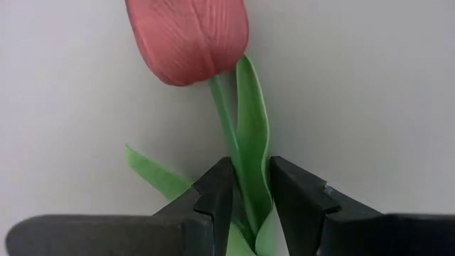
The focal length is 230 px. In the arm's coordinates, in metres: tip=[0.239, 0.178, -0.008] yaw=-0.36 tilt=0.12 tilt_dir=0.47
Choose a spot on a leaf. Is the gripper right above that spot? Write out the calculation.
Leaf: pixel (166, 181)
Spot straight below the gripper: (250, 170)
Gap right in the picture: about -0.036 m
Gap up in the picture: about 0.002 m
Picture right, in the arm's axes = (cos(yaw), sin(yaw)) = (cos(-0.36), sin(-0.36)) = (0.936, -0.352)
Picture up, in the arm's axes = (-sin(yaw), cos(yaw)) = (0.352, 0.936)
Move = gap right * picture right + gap up * picture up = -0.036 * (0.936, -0.352) + 0.002 * (0.352, 0.936) = (-0.033, 0.015) m
Goal = tip + move = (0.239, 0.178) + (-0.033, 0.015) = (0.206, 0.193) m
Distance to move = sqrt((-0.033)^2 + 0.015^2) = 0.036 m
Lined up (within 0.02 m)? 0.036 >= 0.02, so no
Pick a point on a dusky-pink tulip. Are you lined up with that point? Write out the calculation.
Dusky-pink tulip: pixel (192, 31)
Spot straight below the gripper: (250, 170)
Gap right in the picture: about -0.023 m
Gap up in the picture: about 0.058 m
Picture right, in the arm's axes = (cos(yaw), sin(yaw)) = (cos(-0.36), sin(-0.36)) = (0.936, -0.352)
Picture up, in the arm's axes = (-sin(yaw), cos(yaw)) = (0.352, 0.936)
Move = gap right * picture right + gap up * picture up = -0.023 * (0.936, -0.352) + 0.058 * (0.352, 0.936) = (-0.001, 0.062) m
Goal = tip + move = (0.239, 0.178) + (-0.001, 0.062) = (0.238, 0.240) m
Distance to move = sqrt((-0.001)^2 + 0.062^2) = 0.062 m
Lined up (within 0.02 m)? 0.062 >= 0.02, so no
